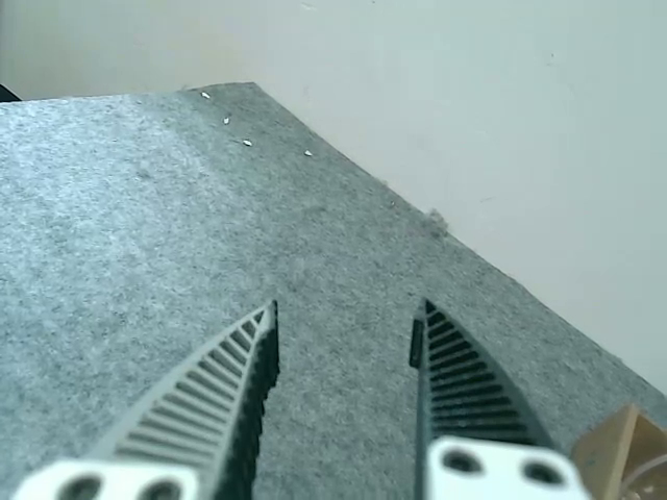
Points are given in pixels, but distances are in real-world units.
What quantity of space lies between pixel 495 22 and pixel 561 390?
1.131ft

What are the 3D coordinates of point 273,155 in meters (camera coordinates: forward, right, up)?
(0.532, -0.067, 0.110)

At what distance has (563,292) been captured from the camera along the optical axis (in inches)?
19.21

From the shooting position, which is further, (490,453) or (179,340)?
(179,340)

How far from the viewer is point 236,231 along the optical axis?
40.4 cm

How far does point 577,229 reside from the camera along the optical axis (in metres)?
0.462

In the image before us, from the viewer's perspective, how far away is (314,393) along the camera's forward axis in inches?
11.97

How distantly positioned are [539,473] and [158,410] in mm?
68

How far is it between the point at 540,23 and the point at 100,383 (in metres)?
0.456

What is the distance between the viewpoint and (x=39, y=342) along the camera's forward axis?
0.871 feet

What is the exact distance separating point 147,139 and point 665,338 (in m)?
0.533

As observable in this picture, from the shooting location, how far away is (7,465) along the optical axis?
213 mm

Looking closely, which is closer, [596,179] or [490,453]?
[490,453]

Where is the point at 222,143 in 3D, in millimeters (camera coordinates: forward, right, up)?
(512, -120, 119)

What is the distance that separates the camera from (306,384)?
30.7 centimetres

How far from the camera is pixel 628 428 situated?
300 mm

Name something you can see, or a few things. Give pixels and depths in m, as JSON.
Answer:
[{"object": "wall", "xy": [469, 95], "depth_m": 0.486}]

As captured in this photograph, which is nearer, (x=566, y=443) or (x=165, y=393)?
(x=165, y=393)
